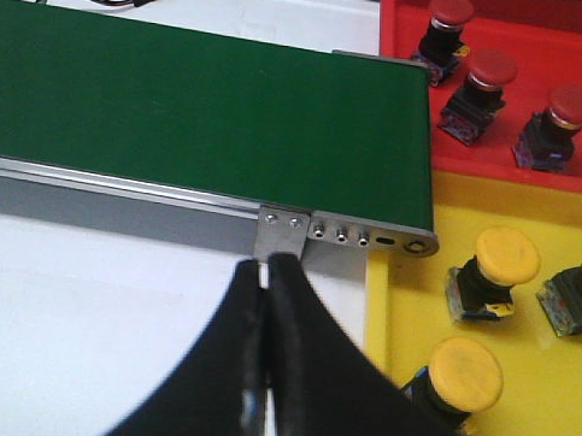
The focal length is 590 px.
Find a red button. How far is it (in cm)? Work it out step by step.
Location: (453, 10)
Endpoints: (429, 9), (474, 9)
Size in pixels = 474 - 429 = 45 px
Actual size ~ 3.6 cm
Depth = focal length * actual size / size in pixels = 590 * 3.6 / 45 = 47.2 cm
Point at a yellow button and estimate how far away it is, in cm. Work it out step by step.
Location: (464, 371)
Endpoints: (441, 398), (488, 351)
Size in pixels = sqrt((488 - 441)**2 + (398 - 351)**2) = 66 px
Actual size ~ 3.6 cm
Depth = focal length * actual size / size in pixels = 590 * 3.6 / 66 = 32.2 cm
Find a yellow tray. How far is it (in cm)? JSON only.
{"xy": [576, 389], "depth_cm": 38.1}
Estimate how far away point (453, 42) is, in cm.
51.2
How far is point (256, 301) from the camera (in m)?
0.093
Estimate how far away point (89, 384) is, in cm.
36.4
